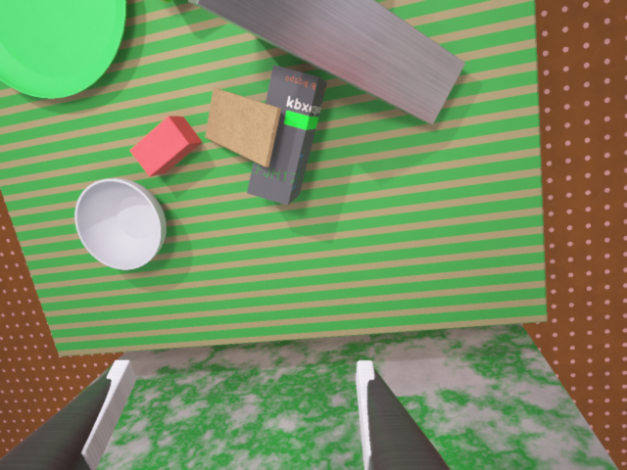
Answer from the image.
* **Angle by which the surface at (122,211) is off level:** 0°
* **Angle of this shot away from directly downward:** 18°
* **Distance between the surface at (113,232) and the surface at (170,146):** 14.7 centimetres
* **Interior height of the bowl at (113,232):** 3.8 centimetres
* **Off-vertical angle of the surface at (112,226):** 53°
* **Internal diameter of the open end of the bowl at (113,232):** 10.0 centimetres
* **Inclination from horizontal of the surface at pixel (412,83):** 38°
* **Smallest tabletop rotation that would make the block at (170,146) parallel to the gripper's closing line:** 36°
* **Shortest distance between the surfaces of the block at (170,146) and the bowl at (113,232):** 1.6 centimetres
